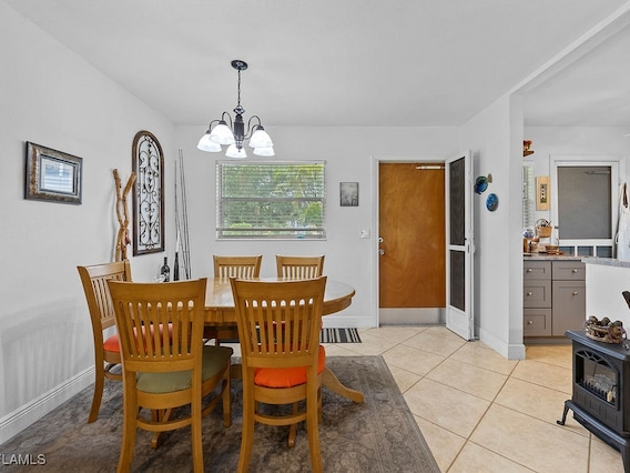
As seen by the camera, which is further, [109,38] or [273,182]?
[273,182]

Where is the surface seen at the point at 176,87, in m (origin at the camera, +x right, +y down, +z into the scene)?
(-1.23, -1.34, 2.97)

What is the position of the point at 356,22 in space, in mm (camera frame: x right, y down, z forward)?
(258, -1315, 2006)

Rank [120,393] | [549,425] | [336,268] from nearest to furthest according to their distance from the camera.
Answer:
[549,425]
[120,393]
[336,268]

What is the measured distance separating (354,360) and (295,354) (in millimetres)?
1615

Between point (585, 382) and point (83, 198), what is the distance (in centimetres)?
362

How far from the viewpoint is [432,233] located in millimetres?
4143

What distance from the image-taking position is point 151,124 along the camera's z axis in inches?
138

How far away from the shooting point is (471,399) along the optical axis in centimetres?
229

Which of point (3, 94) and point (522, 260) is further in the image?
point (522, 260)

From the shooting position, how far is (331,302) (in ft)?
6.03

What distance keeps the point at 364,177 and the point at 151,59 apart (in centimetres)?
246

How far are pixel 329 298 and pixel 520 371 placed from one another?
79.0 inches

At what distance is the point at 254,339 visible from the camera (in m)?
1.56

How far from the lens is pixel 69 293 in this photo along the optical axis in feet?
7.83

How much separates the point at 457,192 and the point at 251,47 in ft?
8.73

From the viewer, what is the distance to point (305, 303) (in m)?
1.53

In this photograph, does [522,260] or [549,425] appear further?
[522,260]

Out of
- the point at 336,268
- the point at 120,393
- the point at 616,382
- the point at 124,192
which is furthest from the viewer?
the point at 336,268

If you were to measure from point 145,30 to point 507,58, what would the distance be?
100 inches

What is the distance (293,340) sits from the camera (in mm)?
1553

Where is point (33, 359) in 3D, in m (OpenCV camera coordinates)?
(-1.77, 0.77, 2.11)

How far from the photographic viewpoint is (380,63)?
98.2 inches
